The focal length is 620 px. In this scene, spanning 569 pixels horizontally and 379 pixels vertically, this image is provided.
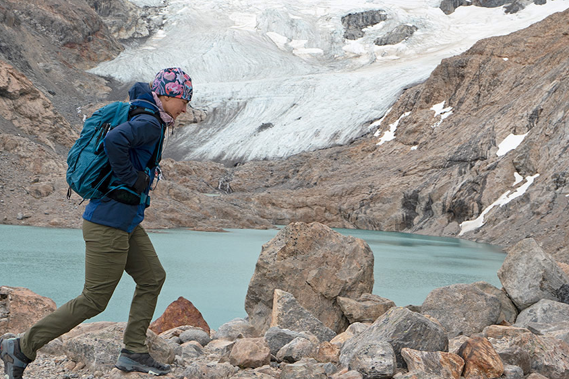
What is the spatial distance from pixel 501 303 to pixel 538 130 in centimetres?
2282

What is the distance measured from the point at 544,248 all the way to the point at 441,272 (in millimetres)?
4038

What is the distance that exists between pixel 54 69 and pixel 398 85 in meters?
34.9

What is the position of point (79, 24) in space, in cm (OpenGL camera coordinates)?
(-2456, 1981, -7523)

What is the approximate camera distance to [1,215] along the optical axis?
23.2 meters

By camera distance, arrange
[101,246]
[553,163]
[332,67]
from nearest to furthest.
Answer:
1. [101,246]
2. [553,163]
3. [332,67]

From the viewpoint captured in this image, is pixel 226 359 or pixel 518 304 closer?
pixel 226 359

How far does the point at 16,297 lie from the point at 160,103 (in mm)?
4737

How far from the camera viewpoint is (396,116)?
4448cm

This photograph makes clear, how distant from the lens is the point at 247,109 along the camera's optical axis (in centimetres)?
6010

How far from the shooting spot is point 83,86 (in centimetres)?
6398

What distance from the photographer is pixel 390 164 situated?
37657 millimetres

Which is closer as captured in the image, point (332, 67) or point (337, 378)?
point (337, 378)

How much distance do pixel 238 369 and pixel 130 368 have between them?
2.15 feet

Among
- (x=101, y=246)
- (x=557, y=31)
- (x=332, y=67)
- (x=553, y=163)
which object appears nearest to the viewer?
(x=101, y=246)

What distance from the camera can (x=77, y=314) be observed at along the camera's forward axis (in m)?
3.20

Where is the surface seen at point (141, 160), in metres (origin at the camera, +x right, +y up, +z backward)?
(-0.75, 0.15, -3.28)

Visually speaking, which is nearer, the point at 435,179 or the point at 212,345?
the point at 212,345

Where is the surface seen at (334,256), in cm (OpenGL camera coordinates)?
(61, -82, -759)

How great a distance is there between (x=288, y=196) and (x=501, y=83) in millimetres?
15018

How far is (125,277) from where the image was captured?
13.8 m

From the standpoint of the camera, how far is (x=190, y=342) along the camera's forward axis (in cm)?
458

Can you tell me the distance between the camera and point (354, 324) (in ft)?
19.0
